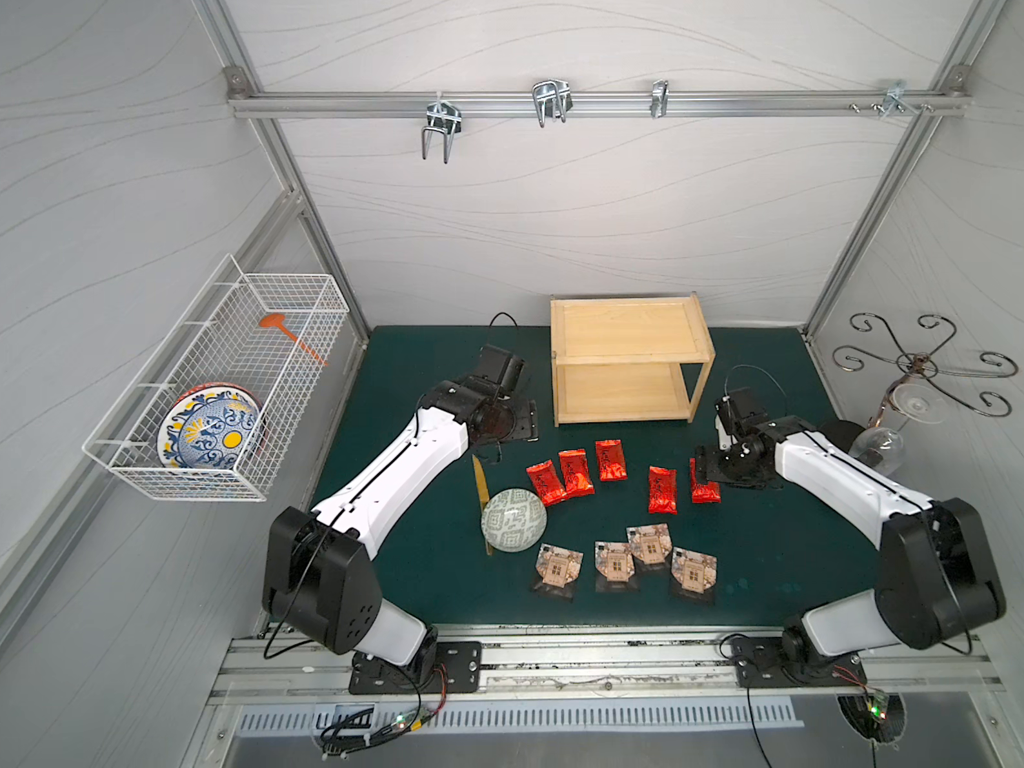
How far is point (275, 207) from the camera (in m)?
0.90
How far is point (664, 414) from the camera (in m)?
1.04
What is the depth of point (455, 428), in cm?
55.4
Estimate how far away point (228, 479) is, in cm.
55.9
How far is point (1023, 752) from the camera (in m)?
0.70
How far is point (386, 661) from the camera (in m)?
0.61
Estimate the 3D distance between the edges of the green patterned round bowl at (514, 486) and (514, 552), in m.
0.12
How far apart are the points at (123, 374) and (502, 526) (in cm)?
59.8
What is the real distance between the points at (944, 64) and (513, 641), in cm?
120.8
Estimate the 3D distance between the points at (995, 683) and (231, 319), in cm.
134.0
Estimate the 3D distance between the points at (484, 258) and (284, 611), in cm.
81.7
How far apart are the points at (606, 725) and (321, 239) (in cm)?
106.4
